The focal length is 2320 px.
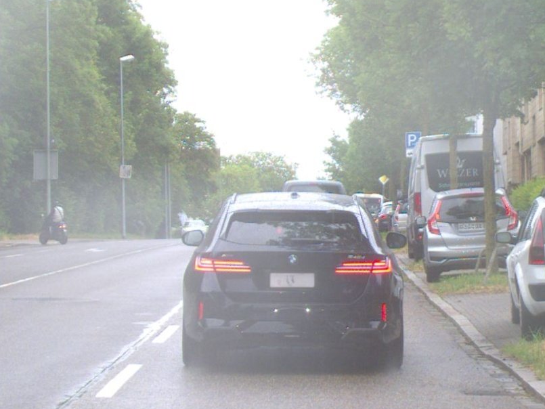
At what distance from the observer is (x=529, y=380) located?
19015 millimetres

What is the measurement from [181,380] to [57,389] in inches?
53.2

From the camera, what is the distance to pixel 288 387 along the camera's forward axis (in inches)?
719

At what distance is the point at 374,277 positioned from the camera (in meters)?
18.7

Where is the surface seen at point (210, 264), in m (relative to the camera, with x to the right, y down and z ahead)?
(-0.50, 0.48, 18.72)

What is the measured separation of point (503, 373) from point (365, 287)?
6.09 ft

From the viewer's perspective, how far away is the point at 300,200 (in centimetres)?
1884

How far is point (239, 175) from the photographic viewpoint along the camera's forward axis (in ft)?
61.6

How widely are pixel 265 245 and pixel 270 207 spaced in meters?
0.31

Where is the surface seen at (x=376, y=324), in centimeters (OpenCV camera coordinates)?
(83, 96, 1871)

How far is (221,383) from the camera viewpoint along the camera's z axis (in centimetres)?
1869

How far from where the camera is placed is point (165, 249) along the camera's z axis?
18720mm

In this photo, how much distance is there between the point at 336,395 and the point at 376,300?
3.22 feet

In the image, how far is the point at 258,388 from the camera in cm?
1832

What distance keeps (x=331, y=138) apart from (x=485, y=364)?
3.07 meters

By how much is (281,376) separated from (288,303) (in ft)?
1.96

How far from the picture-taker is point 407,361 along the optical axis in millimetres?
18757

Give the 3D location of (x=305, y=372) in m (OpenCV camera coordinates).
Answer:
(0.27, 1.36, 18.77)
